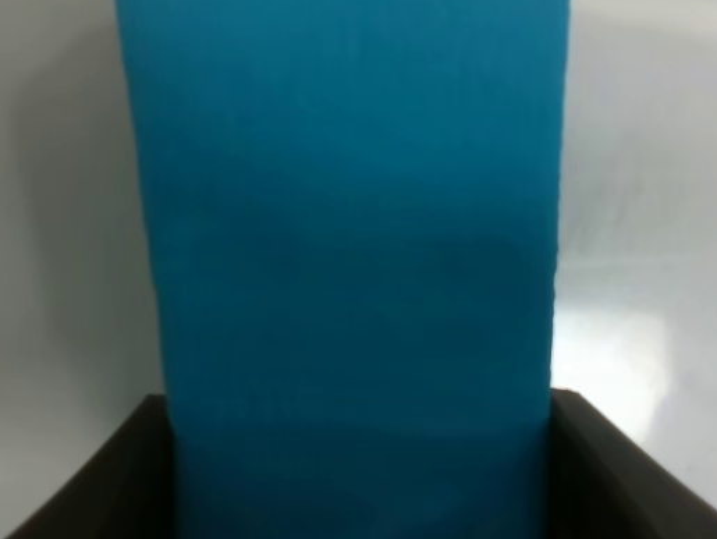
Measured from the camera, the surface at (43, 31) is 13.2 cm away.
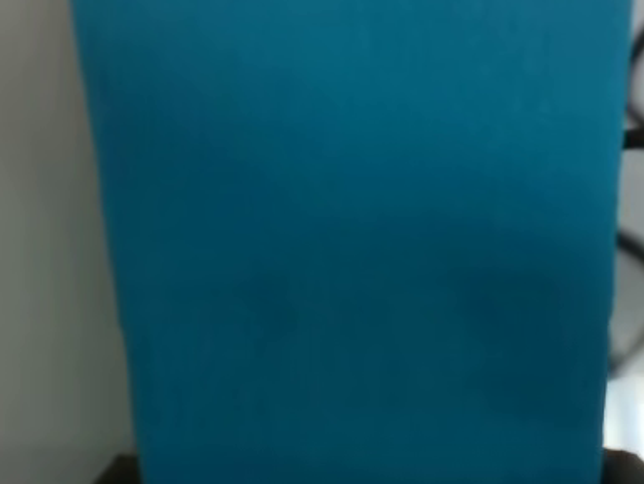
Measured from the camera, the surface at (638, 433) is 13.2 cm away.
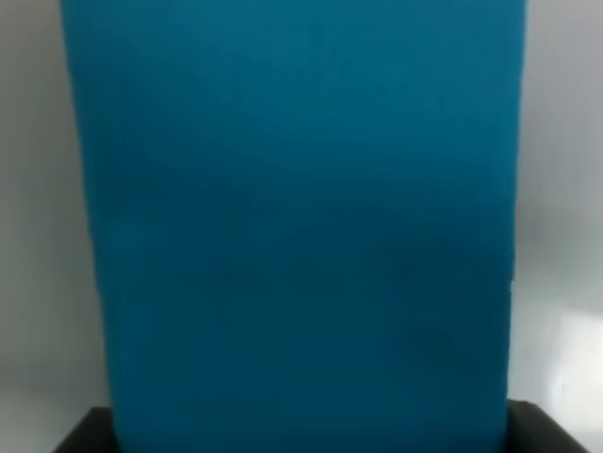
Measured from the camera, the surface at (40, 185) is 14.3 cm away.
